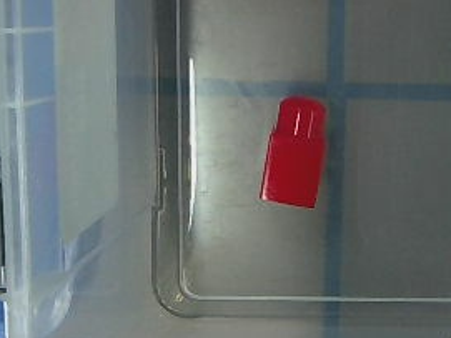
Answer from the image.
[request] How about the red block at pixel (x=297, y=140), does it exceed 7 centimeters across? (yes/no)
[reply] No
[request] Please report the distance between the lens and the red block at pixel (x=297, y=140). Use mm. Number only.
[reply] 414
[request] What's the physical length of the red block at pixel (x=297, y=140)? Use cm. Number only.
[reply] 5.9
